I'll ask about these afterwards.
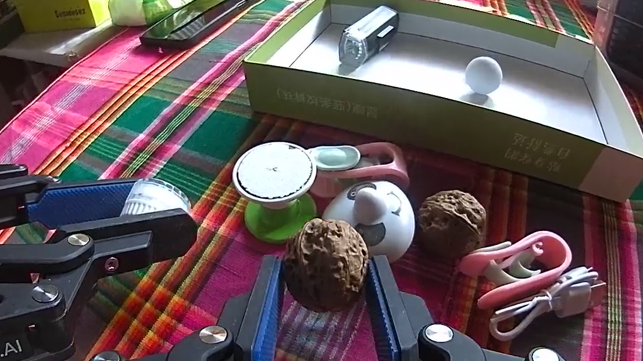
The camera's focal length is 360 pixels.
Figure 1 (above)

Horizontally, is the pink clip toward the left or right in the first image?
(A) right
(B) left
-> A
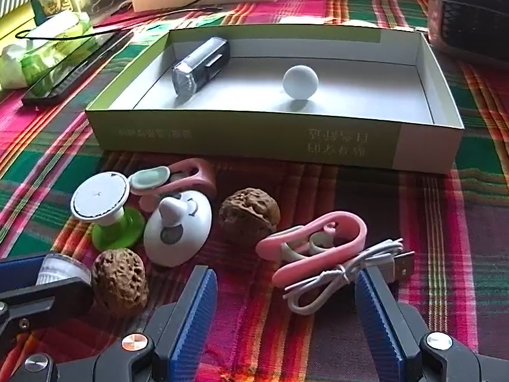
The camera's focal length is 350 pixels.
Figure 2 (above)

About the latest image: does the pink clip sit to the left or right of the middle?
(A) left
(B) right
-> B
